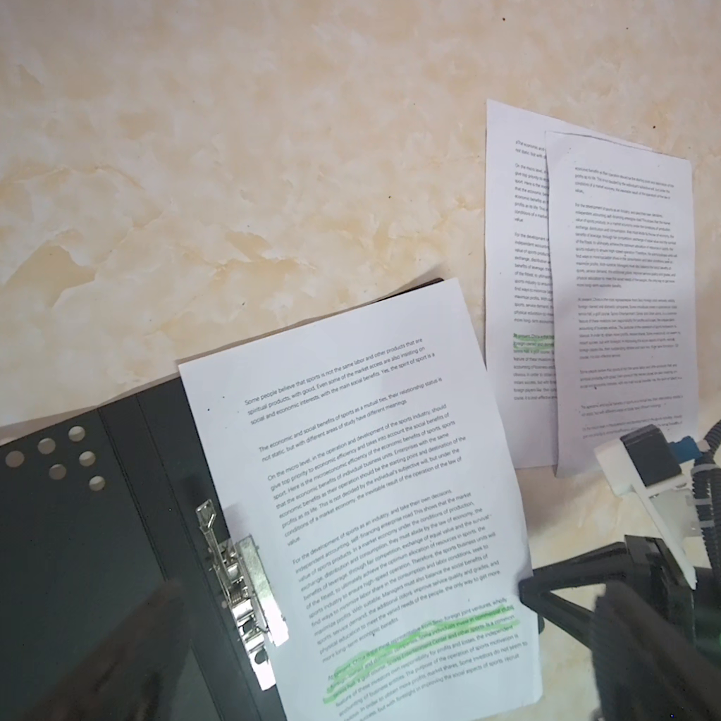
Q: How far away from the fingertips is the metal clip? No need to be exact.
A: 0.25 meters
